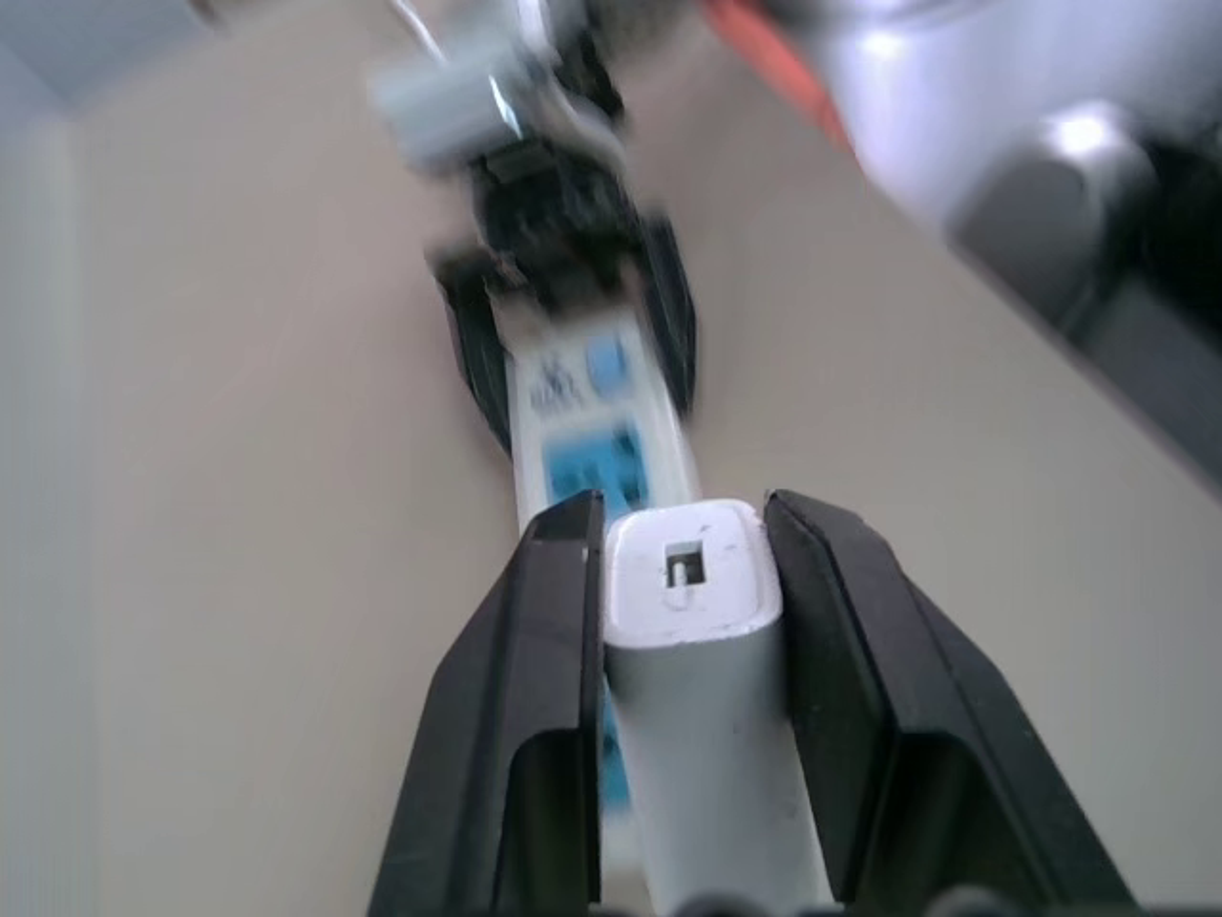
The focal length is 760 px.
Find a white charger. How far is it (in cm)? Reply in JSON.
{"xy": [694, 639], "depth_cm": 8.1}
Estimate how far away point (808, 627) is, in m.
0.080
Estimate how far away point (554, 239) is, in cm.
26.9
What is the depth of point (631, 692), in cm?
8.7
